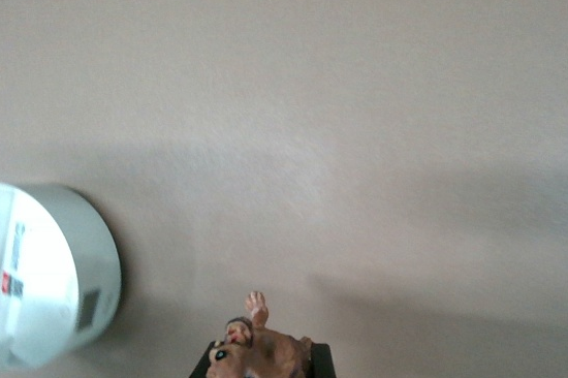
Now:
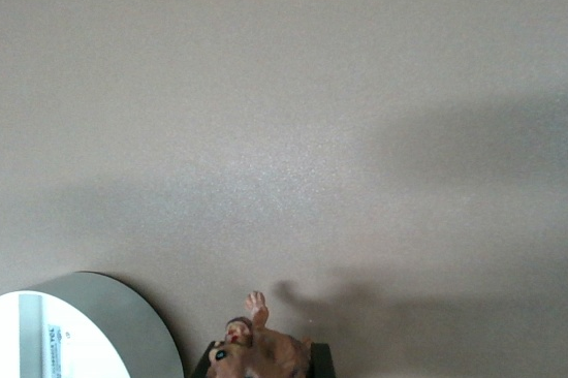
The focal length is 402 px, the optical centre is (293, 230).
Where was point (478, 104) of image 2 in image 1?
[379, 113]
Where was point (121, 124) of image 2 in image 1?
[109, 67]
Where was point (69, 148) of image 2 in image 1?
[62, 77]
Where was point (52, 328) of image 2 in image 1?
[18, 222]
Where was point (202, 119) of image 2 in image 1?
[176, 78]
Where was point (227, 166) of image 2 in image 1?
[188, 120]
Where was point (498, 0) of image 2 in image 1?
[406, 39]
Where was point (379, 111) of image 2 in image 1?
[309, 102]
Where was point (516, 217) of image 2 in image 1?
[390, 202]
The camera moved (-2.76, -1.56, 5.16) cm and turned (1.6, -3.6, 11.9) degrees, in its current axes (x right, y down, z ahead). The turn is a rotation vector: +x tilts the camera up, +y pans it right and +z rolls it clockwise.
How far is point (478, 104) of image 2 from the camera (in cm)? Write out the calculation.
Same point in image 1: (379, 113)
Lens distortion: small
Without the rotation = (379, 113) rotated by (-1.6, 3.6, -11.9) degrees = (380, 106)
Disparity in x = 380 - 478 = -98 px
Pixels from centre = 380 - 293 = 87 px
Depth = (focal length * move right - pixels from centre * move ahead) / disparity = (402 * (-2.76) - 87 * 5.16) / (-98) = (-1109.52 - 448.92) / (-98) = -1558.44 / (-98) = 15.9 cm
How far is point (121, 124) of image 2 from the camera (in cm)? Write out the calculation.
Same point in image 1: (109, 67)
Lens distortion: small
Without the rotation = (109, 67) rotated by (-1.6, 3.6, -11.9) degrees = (113, 121)
Disparity in x = 113 - 121 = -8 px, too small to triangulate
Estimated depth ≈ 20.5 cm
